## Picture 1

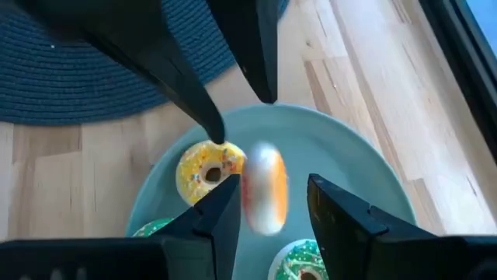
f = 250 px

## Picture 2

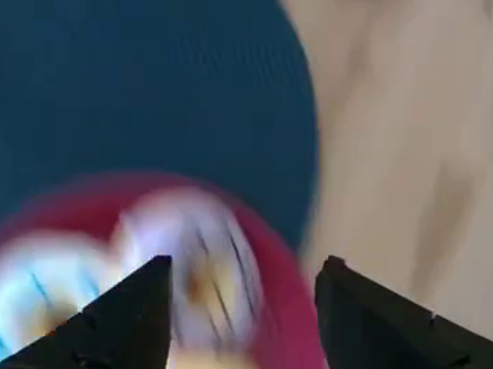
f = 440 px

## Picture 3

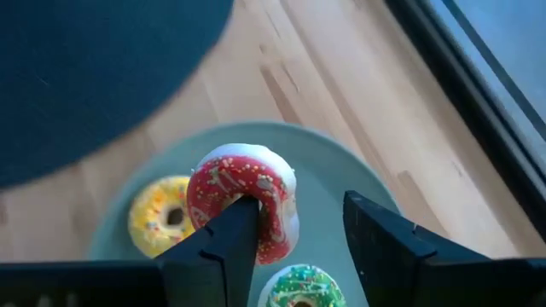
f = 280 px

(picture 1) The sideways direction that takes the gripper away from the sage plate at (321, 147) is left.
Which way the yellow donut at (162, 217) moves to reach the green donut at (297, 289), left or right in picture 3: right.
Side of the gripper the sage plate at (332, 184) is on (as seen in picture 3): right
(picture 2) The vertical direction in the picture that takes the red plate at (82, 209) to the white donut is down.
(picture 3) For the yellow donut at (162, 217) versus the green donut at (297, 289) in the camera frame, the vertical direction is up.
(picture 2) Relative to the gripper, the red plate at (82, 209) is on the left.
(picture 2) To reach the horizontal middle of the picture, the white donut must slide right.
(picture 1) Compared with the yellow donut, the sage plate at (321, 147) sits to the right in the photo.
